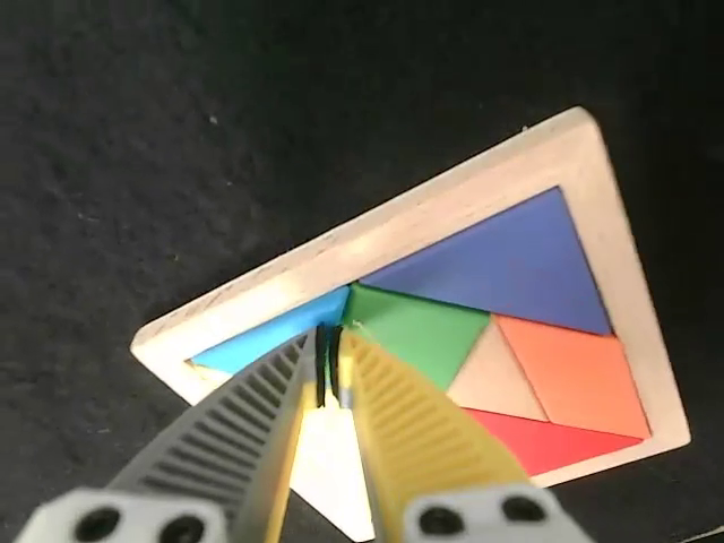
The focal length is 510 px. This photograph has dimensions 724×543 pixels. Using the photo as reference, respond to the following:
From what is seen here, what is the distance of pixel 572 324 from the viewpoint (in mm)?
127

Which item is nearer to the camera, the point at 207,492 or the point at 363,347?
the point at 207,492

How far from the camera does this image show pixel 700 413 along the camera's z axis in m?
0.159

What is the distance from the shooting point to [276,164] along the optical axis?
0.108m

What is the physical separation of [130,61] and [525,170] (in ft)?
0.257

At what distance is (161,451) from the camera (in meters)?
0.085

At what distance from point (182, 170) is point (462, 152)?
59 millimetres

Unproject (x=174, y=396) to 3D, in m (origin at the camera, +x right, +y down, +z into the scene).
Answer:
(-0.051, 0.038, 0.150)

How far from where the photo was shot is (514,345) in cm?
13.1

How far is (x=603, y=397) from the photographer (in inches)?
5.67

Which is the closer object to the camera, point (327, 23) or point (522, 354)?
point (327, 23)

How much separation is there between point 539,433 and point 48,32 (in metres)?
0.157

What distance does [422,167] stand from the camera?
0.109m

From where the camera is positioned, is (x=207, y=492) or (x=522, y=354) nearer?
(x=207, y=492)

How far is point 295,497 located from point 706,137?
16.2cm

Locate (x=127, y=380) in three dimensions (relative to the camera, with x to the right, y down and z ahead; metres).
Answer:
(-0.063, 0.033, 0.146)

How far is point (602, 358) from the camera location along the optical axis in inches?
5.29
